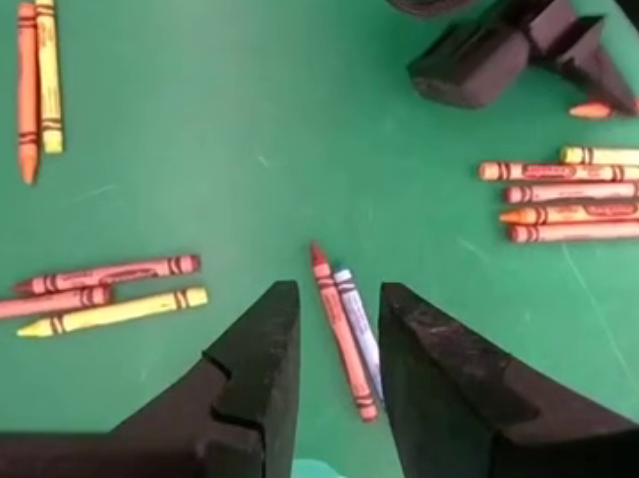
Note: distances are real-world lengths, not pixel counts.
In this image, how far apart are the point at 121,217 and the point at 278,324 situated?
223 mm

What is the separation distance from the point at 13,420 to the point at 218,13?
22.9 cm

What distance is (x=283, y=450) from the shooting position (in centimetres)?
7.3

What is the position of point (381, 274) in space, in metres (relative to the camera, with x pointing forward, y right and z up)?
(0.296, 0.031, -0.018)

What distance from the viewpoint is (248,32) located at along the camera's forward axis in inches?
11.77

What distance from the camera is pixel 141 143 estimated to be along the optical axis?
29.0 centimetres

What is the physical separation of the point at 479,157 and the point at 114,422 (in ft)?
0.744

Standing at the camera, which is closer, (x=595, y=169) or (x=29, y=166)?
(x=29, y=166)

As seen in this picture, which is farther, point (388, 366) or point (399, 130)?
point (399, 130)

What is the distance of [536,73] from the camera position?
0.311 metres

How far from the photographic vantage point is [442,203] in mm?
301

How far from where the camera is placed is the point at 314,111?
29.9 cm

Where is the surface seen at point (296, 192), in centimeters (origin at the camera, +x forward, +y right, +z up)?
(29.5, -1.2, 2.4)

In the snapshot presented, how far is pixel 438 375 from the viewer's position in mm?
77

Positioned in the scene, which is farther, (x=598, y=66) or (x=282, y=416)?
(x=598, y=66)

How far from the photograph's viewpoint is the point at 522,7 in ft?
0.846

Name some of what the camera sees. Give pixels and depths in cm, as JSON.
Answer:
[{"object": "blue crayon", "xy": [358, 315], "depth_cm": 28.7}]

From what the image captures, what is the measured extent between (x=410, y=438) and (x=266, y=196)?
0.215 metres
